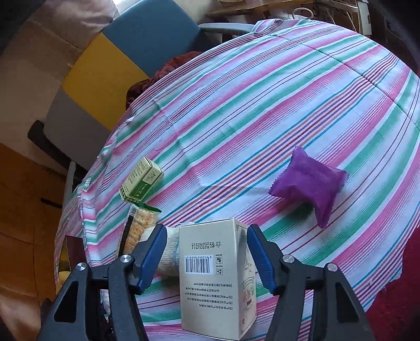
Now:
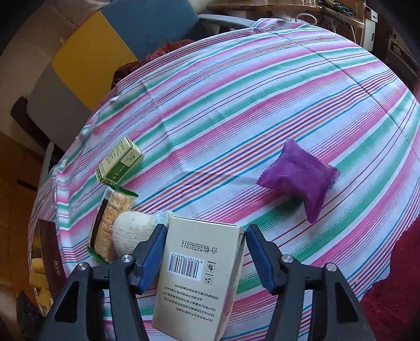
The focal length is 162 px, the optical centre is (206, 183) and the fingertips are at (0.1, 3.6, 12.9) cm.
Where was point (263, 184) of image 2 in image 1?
[274, 194]
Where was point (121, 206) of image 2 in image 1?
[146, 221]
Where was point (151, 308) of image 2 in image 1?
[179, 313]
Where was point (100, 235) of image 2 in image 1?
[128, 249]
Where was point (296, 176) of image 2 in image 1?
[304, 184]
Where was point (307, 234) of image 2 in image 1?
[319, 239]
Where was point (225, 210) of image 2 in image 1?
[241, 220]
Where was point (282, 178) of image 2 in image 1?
[292, 187]
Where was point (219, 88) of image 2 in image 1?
[228, 100]
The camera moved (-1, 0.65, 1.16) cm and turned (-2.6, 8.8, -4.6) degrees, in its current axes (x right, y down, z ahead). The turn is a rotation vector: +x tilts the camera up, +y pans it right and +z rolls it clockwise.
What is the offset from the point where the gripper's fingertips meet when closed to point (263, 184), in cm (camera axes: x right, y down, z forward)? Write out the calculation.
Match in image 1: (274, 194)
Lens distortion: too large to triangulate
Estimated depth ≈ 13.6 cm
Right of the camera ≈ 5.0 cm
Down from the camera ≈ 0.1 cm
Offset = (right, down, depth) − fingertips = (5.0, 0.1, 13.6) − (0.1, 3.6, 12.9) = (4.9, -3.5, 0.7) cm
Between the fingers? no
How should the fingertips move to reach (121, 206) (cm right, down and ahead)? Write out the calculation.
Match in image 1: (146, 221)
Lens distortion: too large to triangulate
Estimated depth ≈ 17.5 cm
Right of the camera ≈ -10.2 cm
Down from the camera ≈ 2.8 cm
Offset = (right, down, depth) − fingertips = (-10.2, 2.8, 17.5) − (0.1, 3.6, 12.9) = (-10.3, -0.8, 4.6) cm
Between the fingers? no
